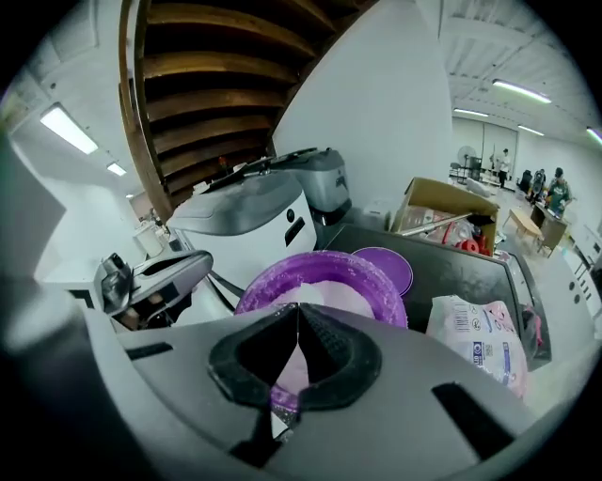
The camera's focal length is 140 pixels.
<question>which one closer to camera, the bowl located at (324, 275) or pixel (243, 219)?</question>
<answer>bowl located at (324, 275)</answer>
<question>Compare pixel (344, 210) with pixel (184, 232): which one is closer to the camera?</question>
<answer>pixel (184, 232)</answer>
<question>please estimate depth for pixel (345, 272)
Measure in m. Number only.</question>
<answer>0.171</answer>
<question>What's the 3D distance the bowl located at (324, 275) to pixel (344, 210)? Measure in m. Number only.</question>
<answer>1.029</answer>
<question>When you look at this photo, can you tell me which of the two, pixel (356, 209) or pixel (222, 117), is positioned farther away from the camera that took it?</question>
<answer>pixel (356, 209)</answer>
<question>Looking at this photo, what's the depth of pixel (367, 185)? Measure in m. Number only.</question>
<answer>1.255</answer>
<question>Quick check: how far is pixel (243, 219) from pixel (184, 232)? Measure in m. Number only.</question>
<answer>0.244</answer>
